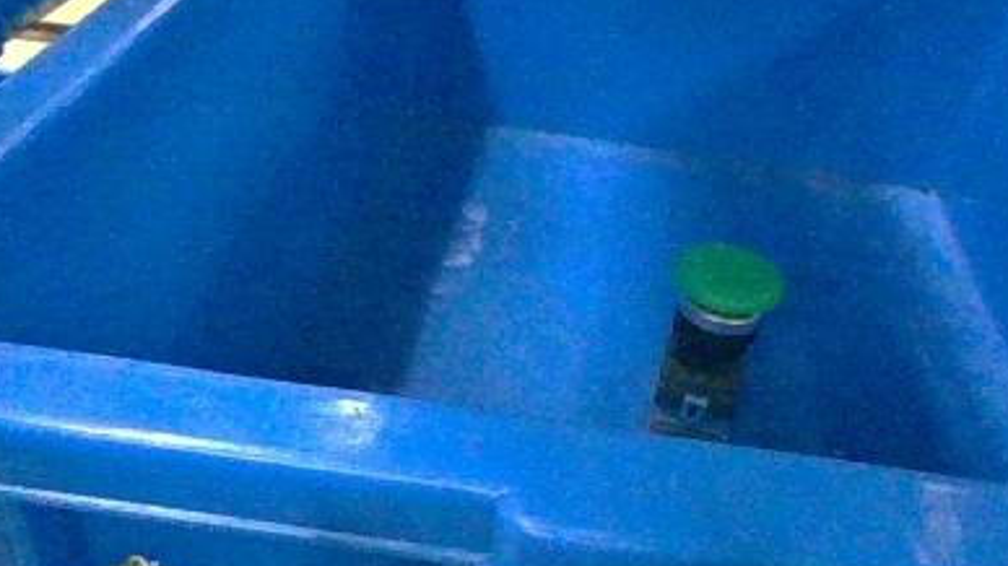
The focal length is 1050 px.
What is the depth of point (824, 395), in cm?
45.1
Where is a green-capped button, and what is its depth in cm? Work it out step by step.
Location: (723, 284)
Endpoints: (676, 281), (783, 281)
Apparent span = 783 - 676 = 107 px
Real span ≈ 3.8 cm
Distance = focal length * real span / apparent span = 1050 * 3.8 / 107 = 37.3 cm
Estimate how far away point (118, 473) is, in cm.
14.0
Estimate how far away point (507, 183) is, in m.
0.566
